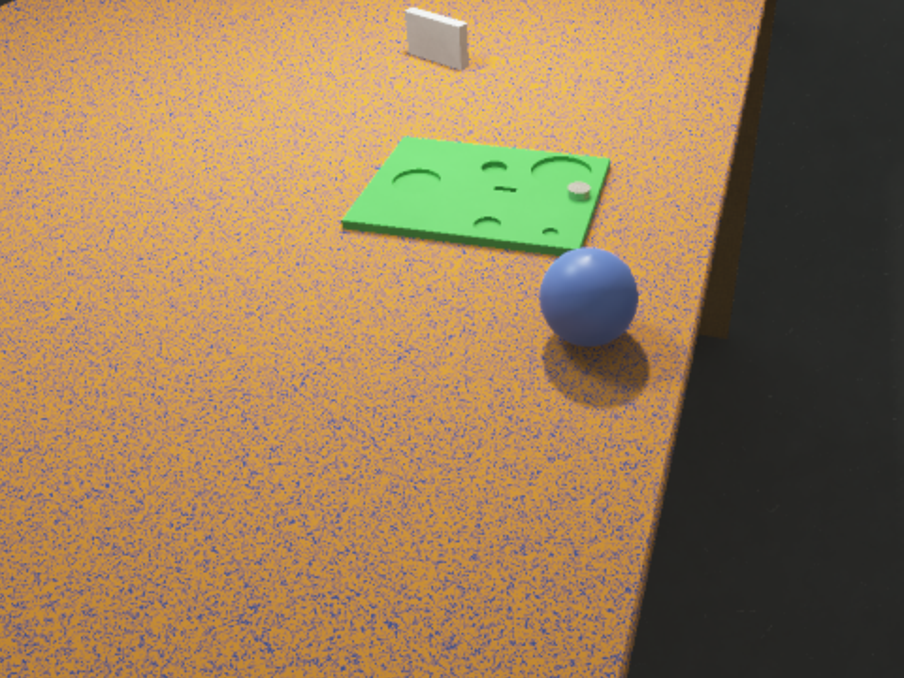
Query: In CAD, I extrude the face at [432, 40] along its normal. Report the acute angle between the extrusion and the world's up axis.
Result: 90 degrees.
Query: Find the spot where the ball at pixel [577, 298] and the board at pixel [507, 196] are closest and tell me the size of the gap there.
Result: 0.064 metres.
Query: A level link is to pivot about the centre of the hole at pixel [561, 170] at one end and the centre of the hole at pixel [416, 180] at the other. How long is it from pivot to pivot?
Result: 0.127 metres.
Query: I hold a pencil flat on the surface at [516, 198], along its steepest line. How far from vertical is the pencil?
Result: 88 degrees.
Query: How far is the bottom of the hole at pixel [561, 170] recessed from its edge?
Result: 0.005 metres.
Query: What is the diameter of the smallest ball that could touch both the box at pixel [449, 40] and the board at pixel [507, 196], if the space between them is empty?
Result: 0.176 metres.
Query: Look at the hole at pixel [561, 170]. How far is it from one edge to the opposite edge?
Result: 0.054 metres.
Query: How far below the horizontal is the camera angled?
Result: 39 degrees.
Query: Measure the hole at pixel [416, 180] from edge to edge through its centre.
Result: 0.042 metres.
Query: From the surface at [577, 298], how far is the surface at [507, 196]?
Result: 0.211 metres.
